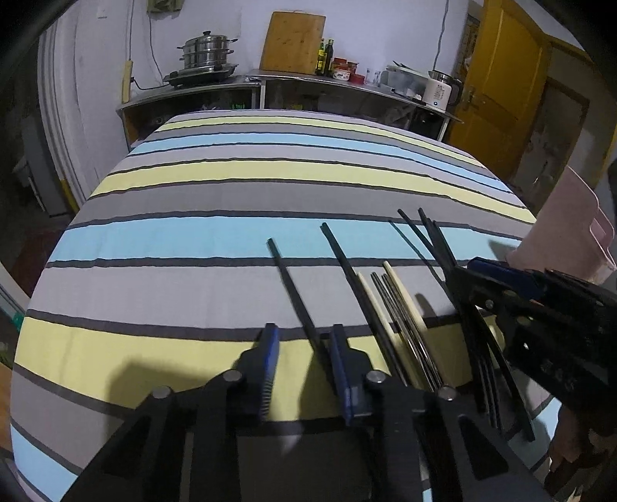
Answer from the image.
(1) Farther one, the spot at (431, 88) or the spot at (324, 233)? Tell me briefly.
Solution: The spot at (431, 88), by depth.
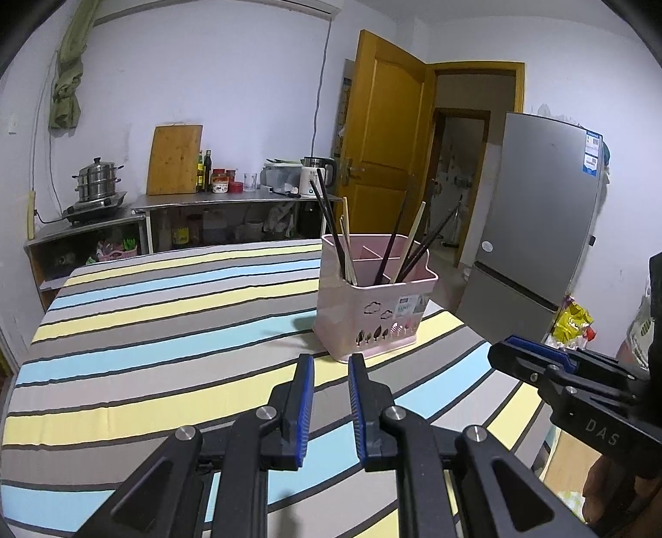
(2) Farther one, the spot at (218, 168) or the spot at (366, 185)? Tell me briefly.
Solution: The spot at (366, 185), by depth.
